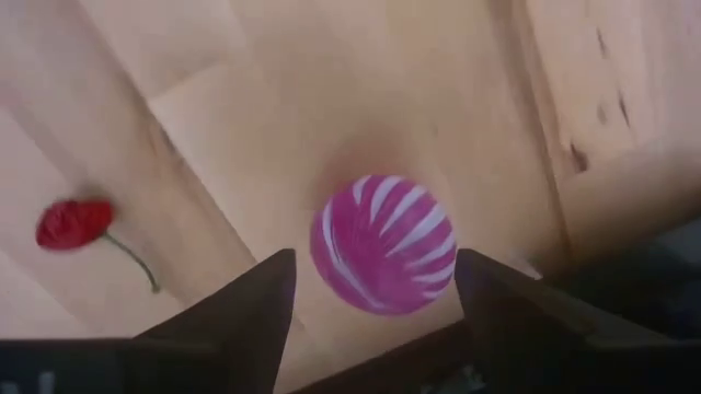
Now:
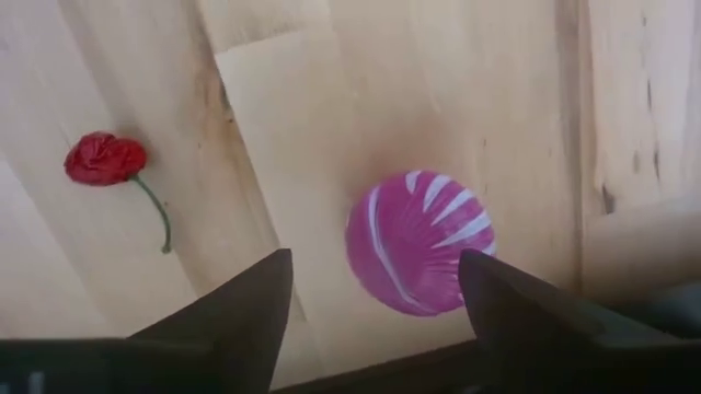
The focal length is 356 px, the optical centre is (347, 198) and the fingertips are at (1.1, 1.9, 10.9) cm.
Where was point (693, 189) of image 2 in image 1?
[675, 123]
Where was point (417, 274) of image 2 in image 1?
[377, 281]
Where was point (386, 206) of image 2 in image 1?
[336, 222]
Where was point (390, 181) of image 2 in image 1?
[339, 195]
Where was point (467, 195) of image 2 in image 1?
[417, 193]
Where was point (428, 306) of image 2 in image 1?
[398, 308]
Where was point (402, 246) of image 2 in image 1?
[359, 258]
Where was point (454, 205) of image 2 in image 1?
[402, 207]
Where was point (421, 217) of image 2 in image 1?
[369, 228]
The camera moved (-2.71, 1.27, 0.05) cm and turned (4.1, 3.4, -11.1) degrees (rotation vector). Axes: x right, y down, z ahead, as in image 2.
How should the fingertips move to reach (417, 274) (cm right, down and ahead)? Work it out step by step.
Match in image 1: (377, 281)
Lens distortion: small
Without the rotation = (377, 281) rotated by (-4.1, -3.4, 11.1) degrees = (337, 310)
Parallax in x = 337 - 417 = -80 px
Pixels from centre = 337 - 347 = -10 px
Depth = (focal length · move right - pixels from centre · move ahead) / parallax = (356 · (-2.71) - (-10) · 0.05) / (-80) = (-964.76 - (-0.5)) / (-80) = -964.26 / (-80) = 12.1 cm
Right of the camera = (x - centre x) · depth / focal length = (417 - 347) · 12.1 / 356 = 2.4 cm
Down from the camera = (y - centre y) · depth / focal length = (274 - 198) · 12.1 / 356 = 2.6 cm
From the fingertips = (right, down, depth) - fingertips = (2.4, 2.6, 12.1) - (1.1, 1.9, 10.9) = (1.3, 0.7, 1.2) cm
Between the fingers? maybe
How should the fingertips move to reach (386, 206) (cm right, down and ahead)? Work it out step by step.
Match in image 1: (336, 222)
Lens distortion: small
Without the rotation = (336, 222) rotated by (-4.1, -3.4, 11.1) degrees = (308, 243)
Parallax in x = 308 - 386 = -78 px
Pixels from centre = 308 - 347 = -39 px
Depth = (focal length · move right - pixels from centre · move ahead) / parallax = (356 · (-2.71) - (-39) · 0.05) / (-78) = (-964.76 - (-1.95)) / (-78) = -962.81 / (-78) = 12.3 cm
Right of the camera = (x - centre x) · depth / focal length = (386 - 347) · 12.3 / 356 = 1.3 cm
Down from the camera = (y - centre y) · depth / focal length = (206 - 198) · 12.3 / 356 = 0.3 cm
From the fingertips = (right, down, depth) - fingertips = (1.3, 0.3, 12.3) - (1.1, 1.9, 10.9) = (0.2, -1.6, 1.4) cm
Between the fingers? no
